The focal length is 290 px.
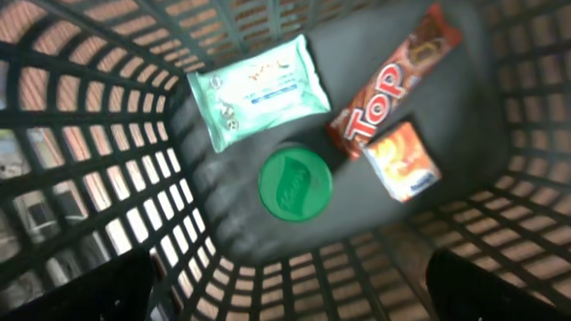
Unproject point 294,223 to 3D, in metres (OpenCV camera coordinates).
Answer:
(0.008, 0.074, 0.344)

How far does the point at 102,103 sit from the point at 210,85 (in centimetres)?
10.8

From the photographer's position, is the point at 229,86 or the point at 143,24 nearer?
the point at 143,24

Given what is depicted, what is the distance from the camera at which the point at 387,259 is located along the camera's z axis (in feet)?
0.92

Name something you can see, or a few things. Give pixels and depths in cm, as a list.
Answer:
- red glossy snack bar wrapper (393, 80): 30.7 cm

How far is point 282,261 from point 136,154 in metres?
0.20

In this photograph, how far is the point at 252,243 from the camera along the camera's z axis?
34.7 centimetres

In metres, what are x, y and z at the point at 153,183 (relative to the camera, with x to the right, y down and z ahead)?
(-0.122, 0.020, 0.264)

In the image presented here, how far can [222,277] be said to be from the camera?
1.010 ft

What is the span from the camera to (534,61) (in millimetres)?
275

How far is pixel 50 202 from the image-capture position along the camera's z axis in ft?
0.53

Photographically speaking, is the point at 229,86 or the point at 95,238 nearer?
the point at 95,238

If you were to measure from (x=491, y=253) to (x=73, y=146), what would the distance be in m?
0.33

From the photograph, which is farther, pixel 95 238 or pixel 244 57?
pixel 244 57

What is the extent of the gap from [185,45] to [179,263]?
18.9 centimetres

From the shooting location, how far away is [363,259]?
293mm

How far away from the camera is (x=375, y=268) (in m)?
0.28

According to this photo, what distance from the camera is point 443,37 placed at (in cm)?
30.4
